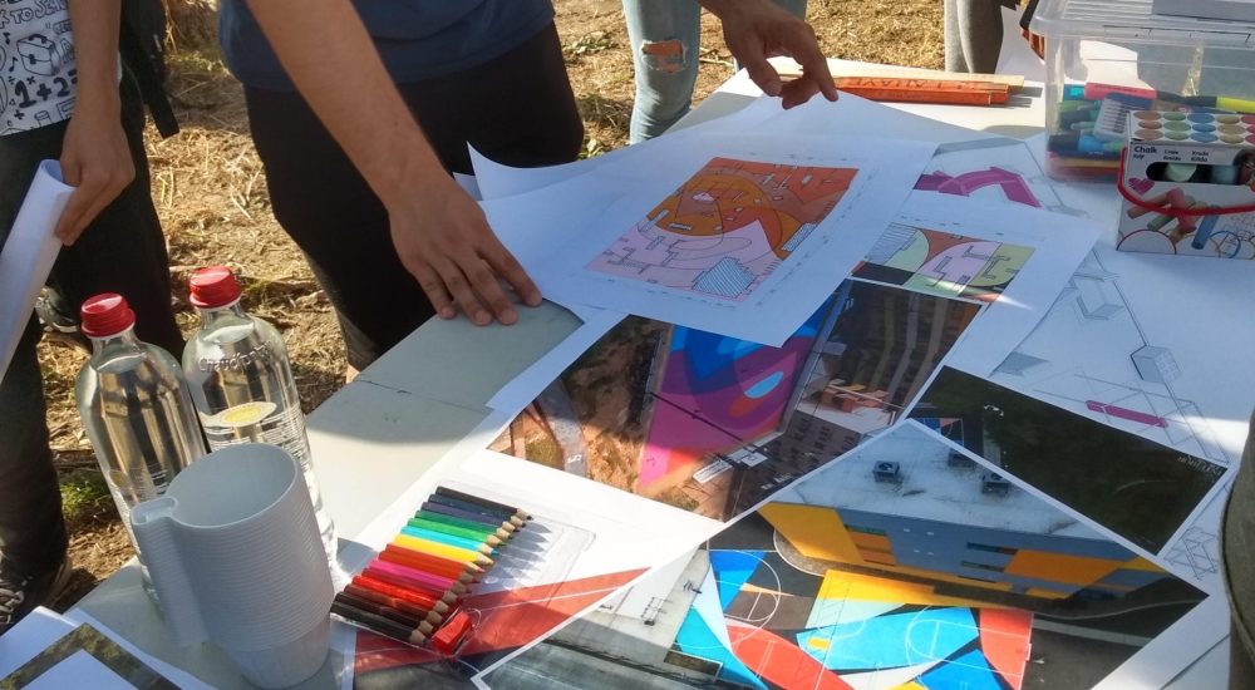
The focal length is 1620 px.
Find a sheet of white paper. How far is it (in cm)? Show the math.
Position in the image: (718, 260)
Opposite edges: (518, 256), (899, 203)
Size in pixels = sqrt((899 - 518)^2 + (256 - 203)^2) = 385 px
Physical size: about 33.4 cm
Distance = focal length * physical size / size in pixels = 1620 * 33.4 / 385 = 140.5 cm
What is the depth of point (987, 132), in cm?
158.0
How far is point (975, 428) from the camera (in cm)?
117.1
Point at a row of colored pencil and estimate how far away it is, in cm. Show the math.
Position in the image: (432, 570)
Opposite edges: (364, 627), (505, 504)
Size in pixels = sqrt((505 - 364)^2 + (627 - 504)^2) = 187 px
Physical size: about 12.5 cm
Distance = focal length * physical size / size in pixels = 1620 * 12.5 / 187 = 108.3 cm
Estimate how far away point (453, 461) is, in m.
1.186
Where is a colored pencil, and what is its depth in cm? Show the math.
Position in the image: (405, 594)
Opposite edges: (353, 578), (456, 602)
Size in pixels = sqrt((456 - 353)^2 + (602 - 578)^2) = 106 px
Physical size: about 7.0 cm
Distance = focal length * physical size / size in pixels = 1620 * 7.0 / 106 = 107.0 cm
